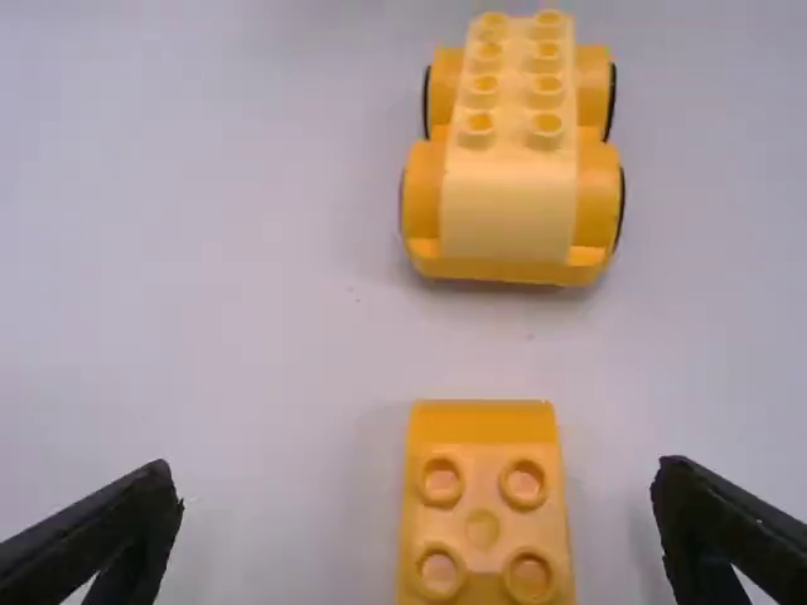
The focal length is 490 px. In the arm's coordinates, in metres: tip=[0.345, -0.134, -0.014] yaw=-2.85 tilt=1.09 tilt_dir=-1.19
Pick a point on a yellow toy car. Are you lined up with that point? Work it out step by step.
Yellow toy car: at (511, 214)
Where the gripper would land if lowered vertically: (419, 490)
Error right in the picture: about 0.025 m
Error up in the picture: about 0.062 m
Picture right, in the arm's axes = (cos(yaw), sin(yaw)) = (cos(-2.85), sin(-2.85)) = (-0.958, -0.287)
Picture up, in the arm's axes = (-sin(yaw), cos(yaw)) = (0.287, -0.958)
Move = error right * picture right + error up * picture up = 0.025 * (-0.958, -0.287) + 0.062 * (0.287, -0.958) = (-0.006, -0.067) m
New position = tip + move = (0.345, -0.134) + (-0.006, -0.067) = (0.339, -0.201) m
Length of the move = sqrt((-0.006)^2 + (-0.067)^2) = 0.067 m
Lined up (within 0.02 m)? 0.067 >= 0.02, so no
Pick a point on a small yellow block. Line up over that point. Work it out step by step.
Small yellow block: at (482, 501)
Where the gripper would land if lowered vertically: (419, 490)
Error right in the picture: about 0.012 m
Error up in the picture: about -0.002 m
Picture right, in the arm's axes = (cos(yaw), sin(yaw)) = (cos(-2.85), sin(-2.85)) = (-0.958, -0.287)
Picture up, in the arm's axes = (-sin(yaw), cos(yaw)) = (0.287, -0.958)
Move = error right * picture right + error up * picture up = 0.012 * (-0.958, -0.287) + (-0.002) * (0.287, -0.958) = (-0.012, -0.002) m
New position = tip + move = (0.345, -0.134) + (-0.012, -0.002) = (0.333, -0.136) m
Length of the move = sqrt((-0.012)^2 + (-0.002)^2) = 0.012 m
Lined up before moving (within 0.02 m)? 0.012 < 0.02, so yes
